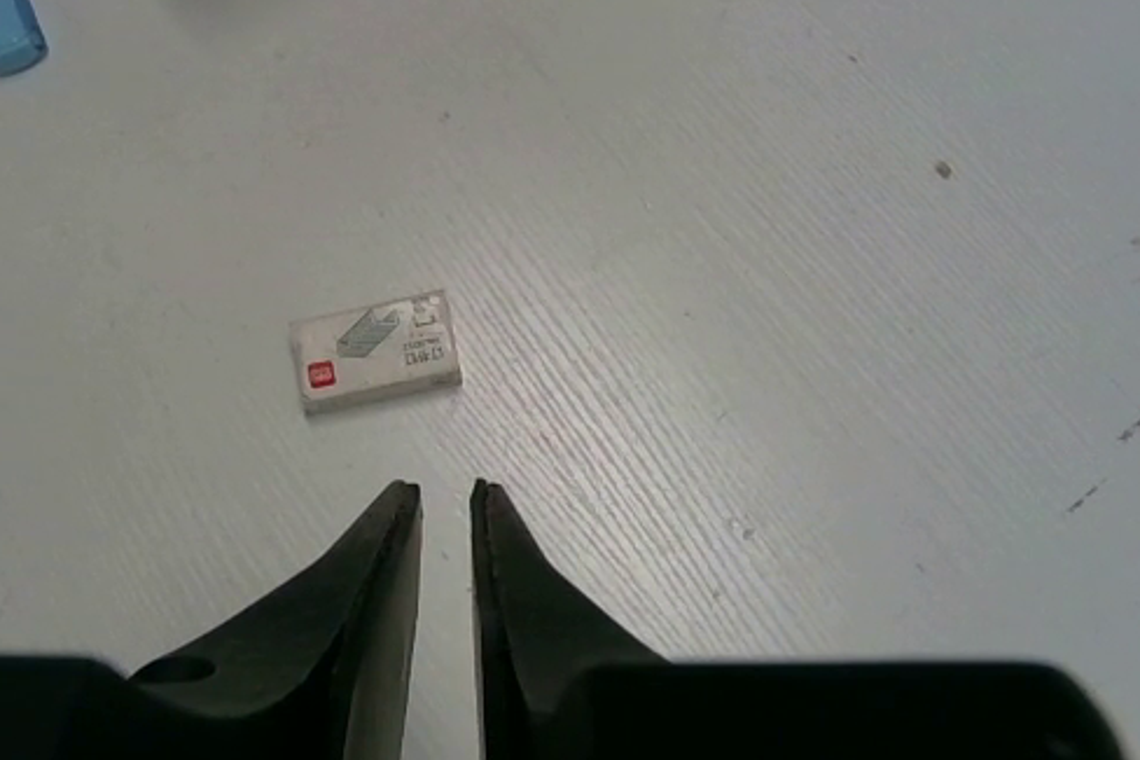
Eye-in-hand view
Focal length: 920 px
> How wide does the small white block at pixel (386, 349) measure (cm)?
3.2 cm
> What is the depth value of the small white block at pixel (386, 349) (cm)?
30.9 cm
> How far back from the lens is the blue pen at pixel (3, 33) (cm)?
34.4 cm
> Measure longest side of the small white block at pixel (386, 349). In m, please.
0.053 m
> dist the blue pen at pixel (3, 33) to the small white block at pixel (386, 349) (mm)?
197 mm
